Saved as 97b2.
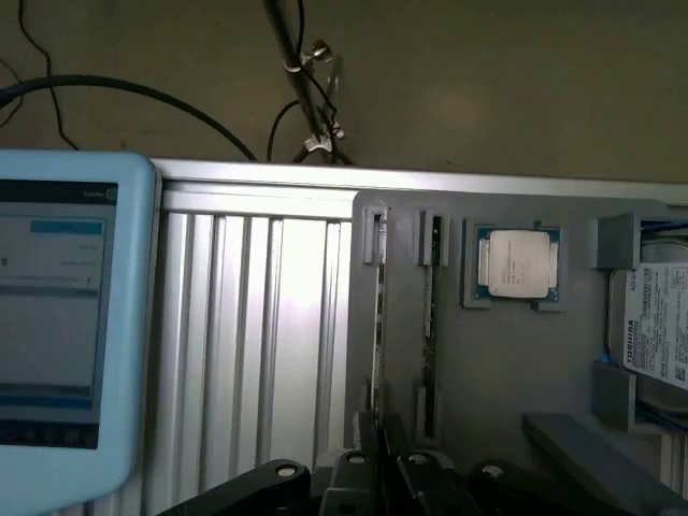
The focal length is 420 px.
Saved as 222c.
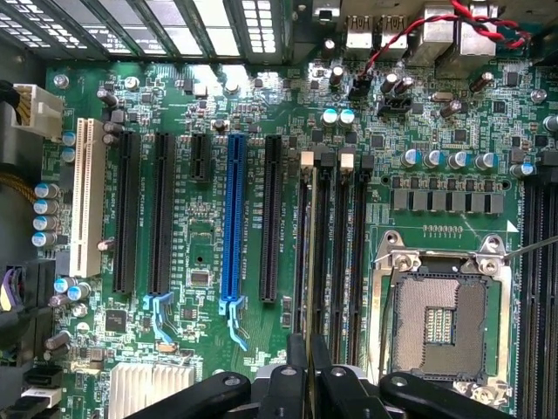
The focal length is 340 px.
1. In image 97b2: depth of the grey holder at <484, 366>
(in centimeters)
roughly 27.8 centimeters
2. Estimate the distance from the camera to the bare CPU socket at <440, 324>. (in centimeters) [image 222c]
roughly 18.9 centimeters
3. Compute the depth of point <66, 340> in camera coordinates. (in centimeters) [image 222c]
roughly 19.6 centimeters
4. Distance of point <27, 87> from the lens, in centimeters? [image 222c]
roughly 17.5 centimeters
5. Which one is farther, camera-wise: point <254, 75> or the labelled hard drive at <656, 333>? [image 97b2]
point <254, 75>
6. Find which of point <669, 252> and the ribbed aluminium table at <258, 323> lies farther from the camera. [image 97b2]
the ribbed aluminium table at <258, 323>
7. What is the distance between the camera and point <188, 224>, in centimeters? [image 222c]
roughly 19.6 centimeters
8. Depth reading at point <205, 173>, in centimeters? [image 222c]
roughly 18.8 centimeters
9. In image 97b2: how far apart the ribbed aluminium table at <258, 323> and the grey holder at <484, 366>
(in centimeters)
roughly 15.4 centimeters
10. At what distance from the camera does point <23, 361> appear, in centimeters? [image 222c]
roughly 17.7 centimeters
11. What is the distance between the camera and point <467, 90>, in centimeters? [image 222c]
roughly 19.1 centimeters
